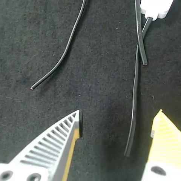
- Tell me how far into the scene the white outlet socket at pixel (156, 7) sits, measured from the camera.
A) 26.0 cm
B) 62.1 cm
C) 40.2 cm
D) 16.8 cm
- D
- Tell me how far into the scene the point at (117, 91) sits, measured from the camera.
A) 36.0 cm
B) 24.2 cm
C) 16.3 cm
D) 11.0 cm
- C
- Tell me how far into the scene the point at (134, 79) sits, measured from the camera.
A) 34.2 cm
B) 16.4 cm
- B
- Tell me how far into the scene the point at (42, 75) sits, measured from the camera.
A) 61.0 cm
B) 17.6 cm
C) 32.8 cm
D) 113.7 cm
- B
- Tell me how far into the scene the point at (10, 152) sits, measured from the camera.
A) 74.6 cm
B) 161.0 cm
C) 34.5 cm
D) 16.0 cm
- D
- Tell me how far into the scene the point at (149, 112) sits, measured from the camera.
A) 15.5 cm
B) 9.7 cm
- A
